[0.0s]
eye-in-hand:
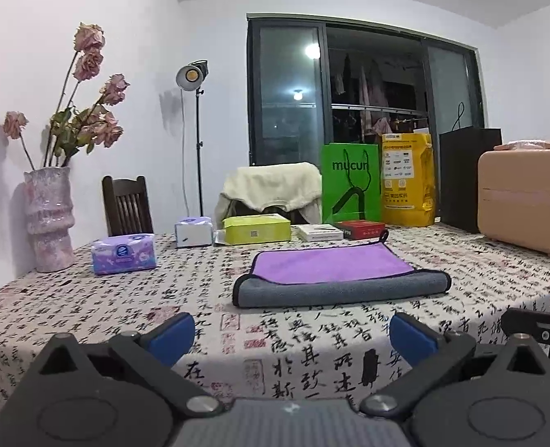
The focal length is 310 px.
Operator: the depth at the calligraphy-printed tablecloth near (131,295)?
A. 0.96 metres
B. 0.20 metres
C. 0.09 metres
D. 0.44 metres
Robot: D
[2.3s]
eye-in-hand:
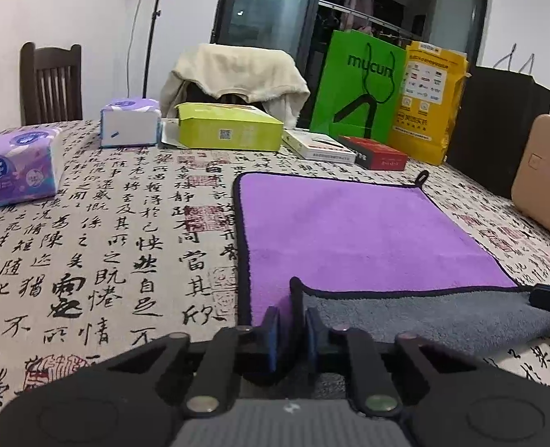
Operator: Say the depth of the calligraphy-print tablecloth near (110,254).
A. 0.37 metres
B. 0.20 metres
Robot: B
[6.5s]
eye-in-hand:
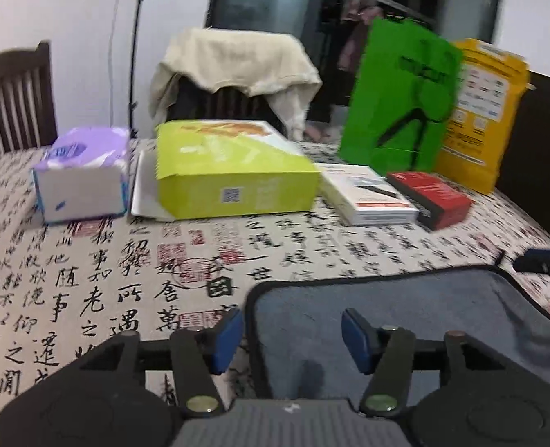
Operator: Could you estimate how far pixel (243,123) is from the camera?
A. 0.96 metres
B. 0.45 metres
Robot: B
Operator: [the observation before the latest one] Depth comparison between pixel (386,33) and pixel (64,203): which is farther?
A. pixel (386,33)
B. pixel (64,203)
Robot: A
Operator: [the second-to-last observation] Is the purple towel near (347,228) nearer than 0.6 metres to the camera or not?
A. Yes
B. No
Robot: A
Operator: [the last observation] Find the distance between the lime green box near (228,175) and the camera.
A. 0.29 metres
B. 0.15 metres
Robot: A
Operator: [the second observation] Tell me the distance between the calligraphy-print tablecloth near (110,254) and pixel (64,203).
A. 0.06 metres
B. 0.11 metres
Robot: B
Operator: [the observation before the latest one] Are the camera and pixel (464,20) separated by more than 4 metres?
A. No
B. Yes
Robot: A
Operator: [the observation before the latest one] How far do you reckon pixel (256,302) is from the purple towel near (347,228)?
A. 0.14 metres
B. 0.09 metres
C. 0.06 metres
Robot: A
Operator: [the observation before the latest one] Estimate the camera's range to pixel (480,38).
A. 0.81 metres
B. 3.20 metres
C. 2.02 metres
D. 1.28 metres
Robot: C
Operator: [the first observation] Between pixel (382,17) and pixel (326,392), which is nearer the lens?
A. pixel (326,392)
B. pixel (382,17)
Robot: A
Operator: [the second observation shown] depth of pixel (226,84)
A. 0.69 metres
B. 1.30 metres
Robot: B
